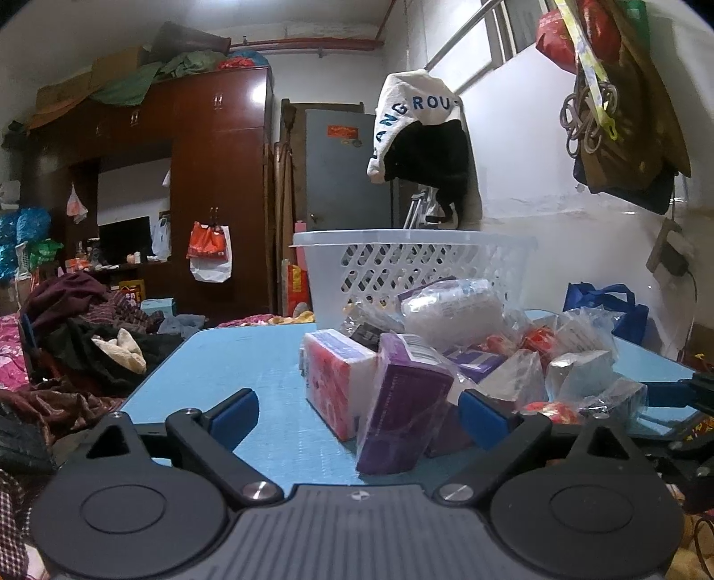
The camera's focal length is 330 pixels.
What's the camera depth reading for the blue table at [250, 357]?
From the look of it, the blue table at [250, 357] is 0.35 metres from the camera.
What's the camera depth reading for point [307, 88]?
From the look of it, point [307, 88] is 2.61 metres from the camera.
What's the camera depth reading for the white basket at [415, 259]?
From the look of it, the white basket at [415, 259] is 0.33 metres from the camera.
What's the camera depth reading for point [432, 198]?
From the look of it, point [432, 198] is 1.56 metres from the camera.
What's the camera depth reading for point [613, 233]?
From the look of it, point [613, 233] is 0.67 metres from the camera.
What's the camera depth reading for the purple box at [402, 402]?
From the look of it, the purple box at [402, 402] is 0.16 metres from the camera.
